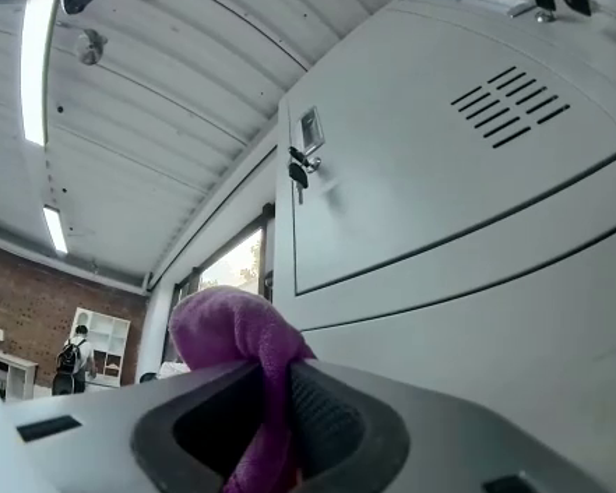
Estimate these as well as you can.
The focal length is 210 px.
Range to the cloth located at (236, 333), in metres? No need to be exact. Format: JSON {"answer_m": 0.10}
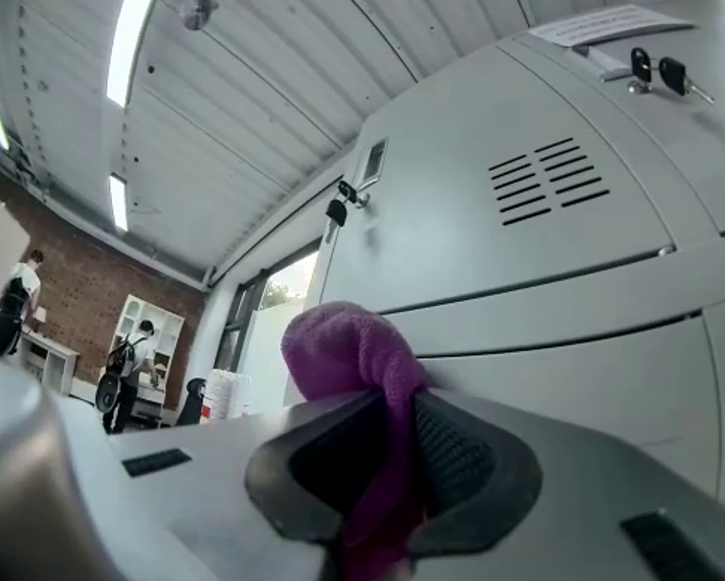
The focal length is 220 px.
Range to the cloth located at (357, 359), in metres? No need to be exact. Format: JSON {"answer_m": 0.11}
